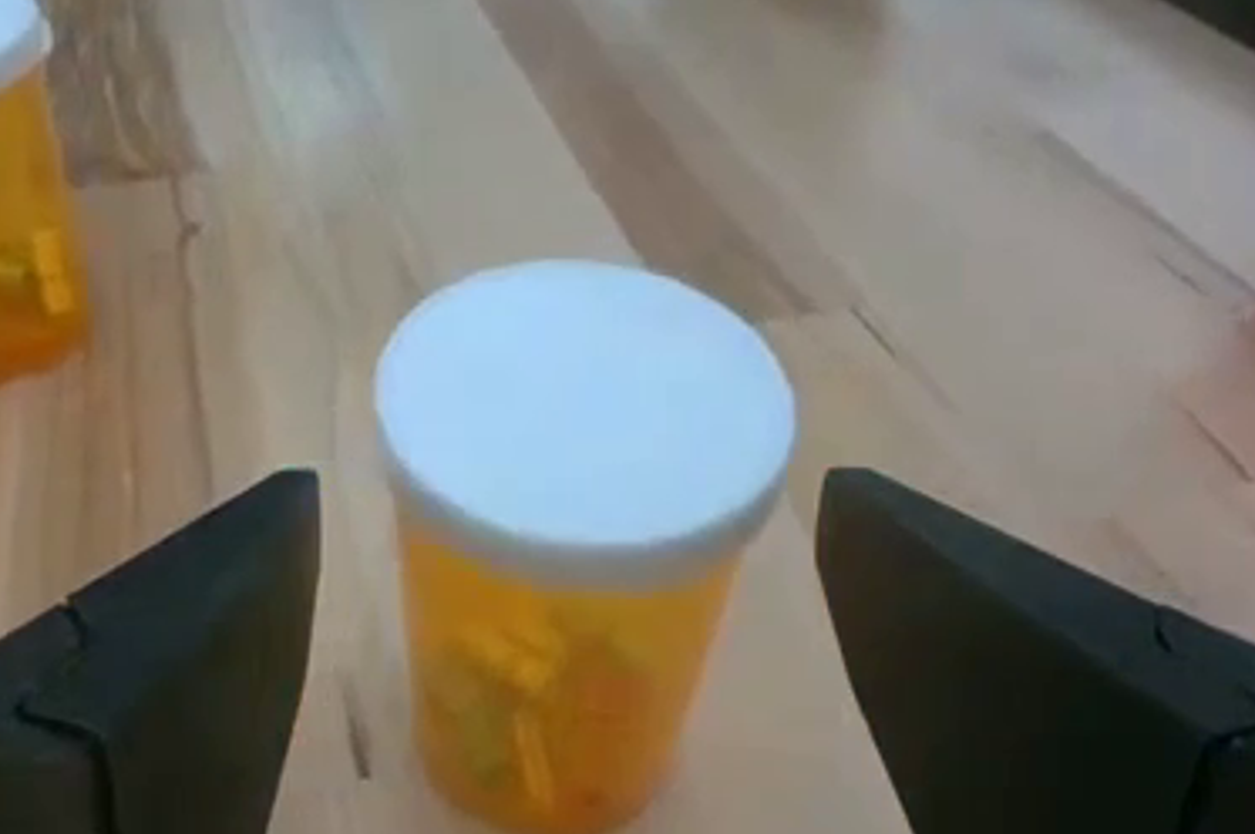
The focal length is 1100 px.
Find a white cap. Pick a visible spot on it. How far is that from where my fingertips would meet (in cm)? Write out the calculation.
Where the fingertips would meet: pixel (574, 510), depth ≈ 10.9 cm
White cap: pixel (580, 388), depth ≈ 11.8 cm
Forward = object depth - fingertip depth = 11.8 - 10.9 = 0.9 cm
Right of the fingertips ≈ 0.2 cm
Down from the fingertips ≈ -1.2 cm
Straight-line distance = sqrt(forward^2 + right^2 + down^2) = sqrt(0.9^2 + 0.2^2 + (-1.2)^2) = 1.5 cm
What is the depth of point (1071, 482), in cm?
19.8
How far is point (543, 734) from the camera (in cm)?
12.9
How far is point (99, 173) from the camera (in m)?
0.269
